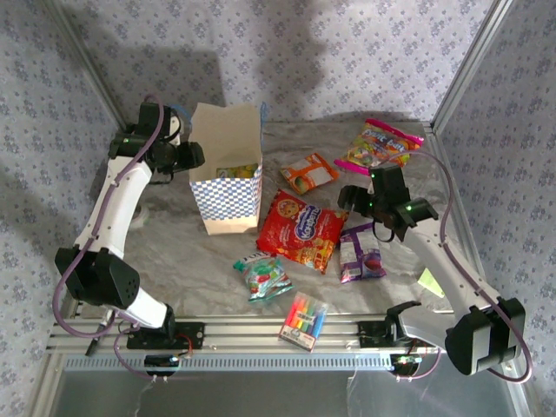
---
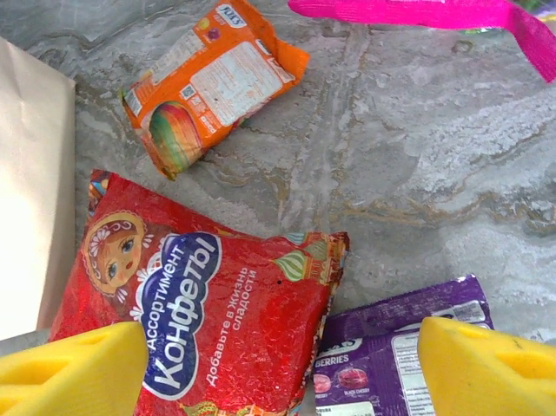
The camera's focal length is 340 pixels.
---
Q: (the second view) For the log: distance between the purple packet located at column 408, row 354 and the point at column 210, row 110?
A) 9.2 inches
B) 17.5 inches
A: A
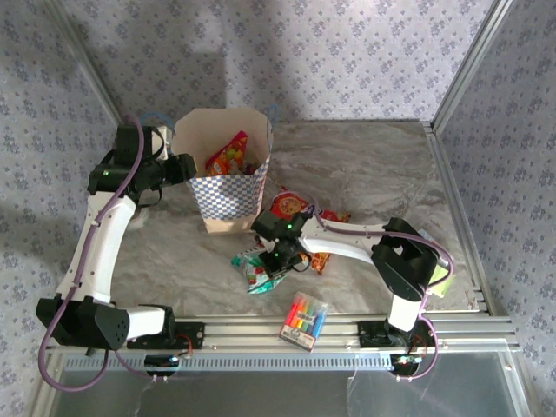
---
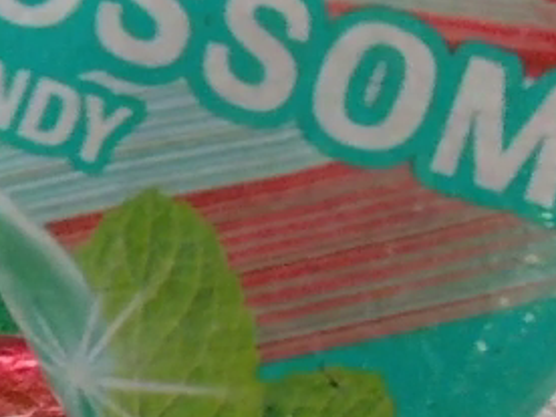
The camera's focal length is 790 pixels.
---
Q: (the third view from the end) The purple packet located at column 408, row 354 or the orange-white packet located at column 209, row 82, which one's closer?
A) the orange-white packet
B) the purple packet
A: B
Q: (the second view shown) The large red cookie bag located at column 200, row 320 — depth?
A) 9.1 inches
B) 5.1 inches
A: A
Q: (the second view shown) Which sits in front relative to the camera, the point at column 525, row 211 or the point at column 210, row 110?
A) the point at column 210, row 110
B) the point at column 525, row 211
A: B
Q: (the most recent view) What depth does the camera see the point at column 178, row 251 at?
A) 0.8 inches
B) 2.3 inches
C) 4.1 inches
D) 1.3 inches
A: B
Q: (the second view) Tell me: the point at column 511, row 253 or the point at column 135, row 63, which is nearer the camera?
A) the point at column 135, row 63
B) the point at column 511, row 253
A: B
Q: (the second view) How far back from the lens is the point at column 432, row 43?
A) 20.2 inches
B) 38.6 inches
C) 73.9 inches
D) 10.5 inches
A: D
